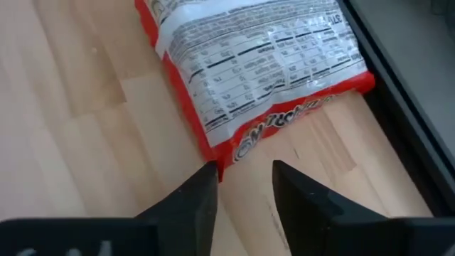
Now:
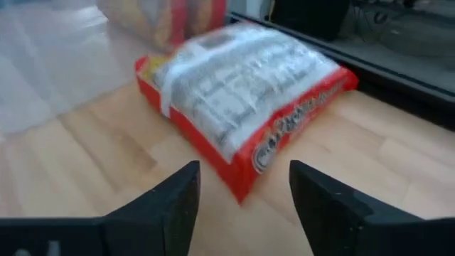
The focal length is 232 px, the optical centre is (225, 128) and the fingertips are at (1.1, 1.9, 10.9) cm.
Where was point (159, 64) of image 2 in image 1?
out of view
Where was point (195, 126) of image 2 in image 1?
[188, 91]
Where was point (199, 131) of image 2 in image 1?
[190, 98]
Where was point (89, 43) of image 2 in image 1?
out of view
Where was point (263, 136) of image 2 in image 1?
[251, 130]
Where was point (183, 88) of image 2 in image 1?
[186, 43]
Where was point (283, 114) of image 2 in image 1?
[281, 111]
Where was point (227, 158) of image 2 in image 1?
[210, 142]
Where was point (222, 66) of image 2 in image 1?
[241, 30]
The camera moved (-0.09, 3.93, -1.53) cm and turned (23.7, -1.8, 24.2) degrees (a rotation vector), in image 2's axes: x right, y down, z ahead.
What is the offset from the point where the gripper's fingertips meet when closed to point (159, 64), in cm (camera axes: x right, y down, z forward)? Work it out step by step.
In image 1: out of view, so can't triangulate
Depth ≈ 14.4 cm
Right of the camera = (x - centre x) × depth / focal length = (159 - 225) × 14.4 / 232 = -4.1 cm
Down from the camera = (y - centre y) × depth / focal length = (64 - 128) × 14.4 / 232 = -4.0 cm
From the fingertips = (right, down, depth) - fingertips = (-4.1, -4.0, 14.4) - (1.1, 1.9, 10.9) = (-5.2, -5.9, 3.5) cm
Would the fingertips close on that exact spot? no
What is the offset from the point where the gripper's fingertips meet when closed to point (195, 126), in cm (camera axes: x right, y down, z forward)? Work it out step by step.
In image 1: (188, 91)
Lens distortion: small
Without the rotation = (188, 91) rotated by (-23.7, 1.8, -24.2) degrees = (203, 203)
Parallax in y = 203 - 126 = 77 px
Pixels from centre = 203 - 128 = 75 px
Depth = (focal length × move down - pixels from centre × move ahead) / parallax = (232 × 3.93 - 75 × (-1.53)) / 77 = (911.76 - (-114.75)) / 77 = 1026.51 / 77 = 13.3 cm
Right of the camera = (x - centre x) × depth / focal length = (195 - 225) × 13.3 / 232 = -1.7 cm
Down from the camera = (y - centre y) × depth / focal length = (126 - 128) × 13.3 / 232 = -0.1 cm
From the fingertips = (right, down, depth) - fingertips = (-1.7, -0.1, 13.3) - (1.1, 1.9, 10.9) = (-2.8, -2.0, 2.4) cm
Would the fingertips close on that exact spot? no
